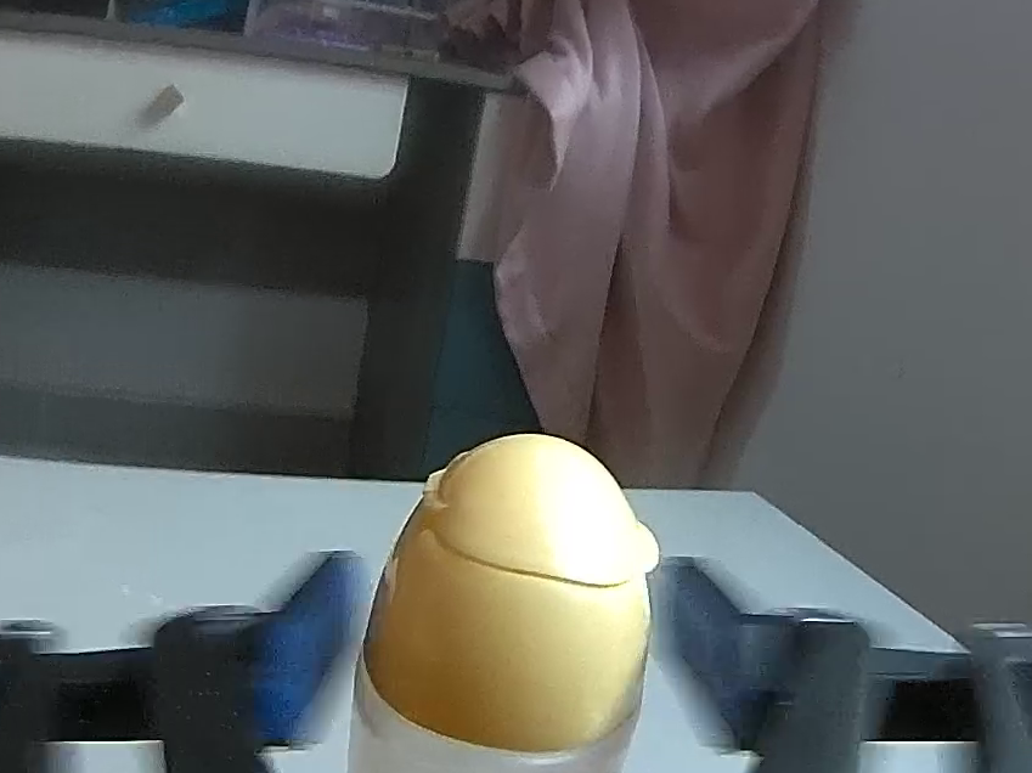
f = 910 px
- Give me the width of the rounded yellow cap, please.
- 32 mm
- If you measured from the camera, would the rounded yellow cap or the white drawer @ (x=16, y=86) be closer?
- The rounded yellow cap
